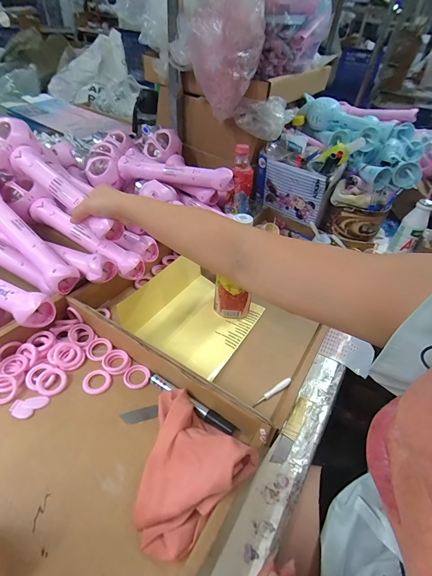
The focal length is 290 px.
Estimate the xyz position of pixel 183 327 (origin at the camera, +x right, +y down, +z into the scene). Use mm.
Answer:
(-56, 68, 502)

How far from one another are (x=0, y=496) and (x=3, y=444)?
58 millimetres

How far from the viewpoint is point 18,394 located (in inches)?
15.49

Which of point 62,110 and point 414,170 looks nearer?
point 414,170

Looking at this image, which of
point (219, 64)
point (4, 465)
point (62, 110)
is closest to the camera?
point (4, 465)

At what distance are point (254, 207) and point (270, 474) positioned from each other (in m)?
0.604

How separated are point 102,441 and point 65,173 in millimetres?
556

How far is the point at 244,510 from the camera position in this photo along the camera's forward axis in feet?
1.080

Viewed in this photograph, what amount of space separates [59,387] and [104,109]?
4.144 feet

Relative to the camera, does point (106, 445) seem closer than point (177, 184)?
Yes

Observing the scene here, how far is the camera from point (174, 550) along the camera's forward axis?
27.9 cm

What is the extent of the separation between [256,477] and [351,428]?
0.936 metres

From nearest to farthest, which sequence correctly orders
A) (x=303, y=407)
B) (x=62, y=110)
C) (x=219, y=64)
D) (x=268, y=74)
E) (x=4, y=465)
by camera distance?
(x=4, y=465), (x=303, y=407), (x=219, y=64), (x=268, y=74), (x=62, y=110)

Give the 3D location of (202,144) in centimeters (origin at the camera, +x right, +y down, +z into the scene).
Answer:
(-3.8, -39.1, 79.8)

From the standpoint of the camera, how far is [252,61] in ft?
1.948

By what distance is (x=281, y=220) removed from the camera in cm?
77.8

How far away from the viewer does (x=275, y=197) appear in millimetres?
749

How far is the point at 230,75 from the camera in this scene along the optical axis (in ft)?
1.925

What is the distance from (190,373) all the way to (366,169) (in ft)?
1.985

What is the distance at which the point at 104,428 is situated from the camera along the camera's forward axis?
375 millimetres

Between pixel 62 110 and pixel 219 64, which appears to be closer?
pixel 219 64

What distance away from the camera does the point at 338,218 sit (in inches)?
28.20

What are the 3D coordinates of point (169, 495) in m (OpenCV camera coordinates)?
(-0.047, 0.207, 0.294)
